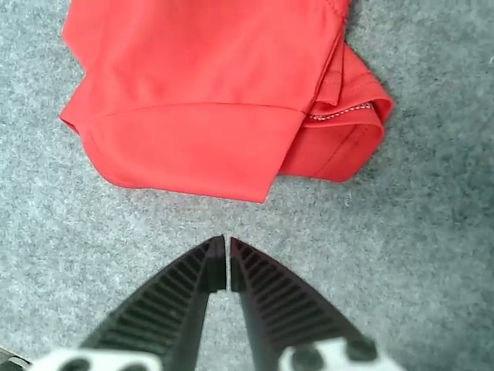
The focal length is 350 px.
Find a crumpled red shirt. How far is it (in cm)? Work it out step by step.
Pixel: (209, 93)
Opposite edges: (69, 101), (391, 101)
Size in the image = 391 - 69 = 322 px
Actual size ~ 18.6 cm
Distance = focal length * actual size / size in the image = 350 * 18.6 / 322 = 20.2 cm
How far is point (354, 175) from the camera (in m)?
0.206
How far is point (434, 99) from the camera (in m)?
0.196
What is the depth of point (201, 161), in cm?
19.0
